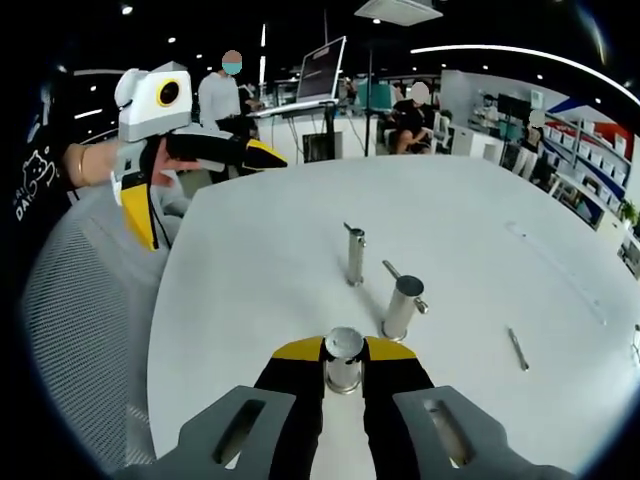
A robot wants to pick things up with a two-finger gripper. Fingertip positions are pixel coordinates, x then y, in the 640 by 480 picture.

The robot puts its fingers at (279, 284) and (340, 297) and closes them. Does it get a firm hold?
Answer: No

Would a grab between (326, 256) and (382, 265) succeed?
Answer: Yes

